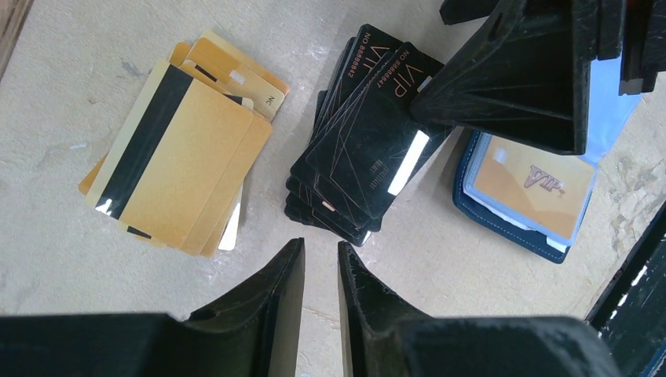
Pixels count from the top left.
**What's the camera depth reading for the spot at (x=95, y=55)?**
Somewhere near 18.4 centimetres.

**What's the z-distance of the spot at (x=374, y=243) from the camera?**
I'd say 23.0 centimetres.

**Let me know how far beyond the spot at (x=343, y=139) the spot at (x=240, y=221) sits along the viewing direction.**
Roughly 2.9 centimetres farther from the camera.

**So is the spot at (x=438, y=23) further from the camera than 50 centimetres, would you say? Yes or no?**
No

